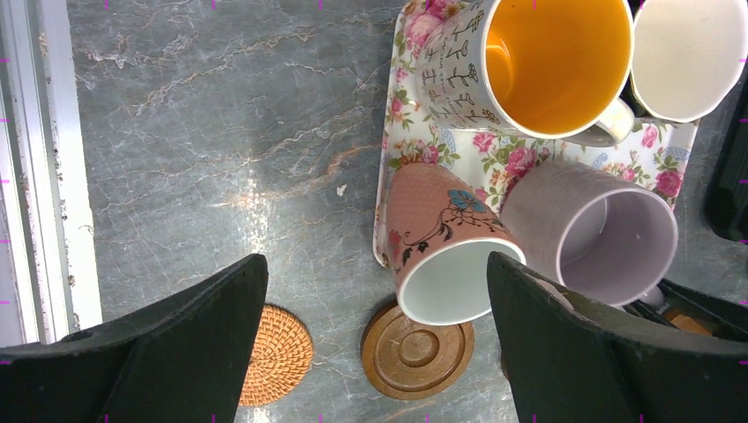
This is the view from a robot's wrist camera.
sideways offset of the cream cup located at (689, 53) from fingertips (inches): 8 right
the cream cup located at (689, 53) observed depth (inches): 10
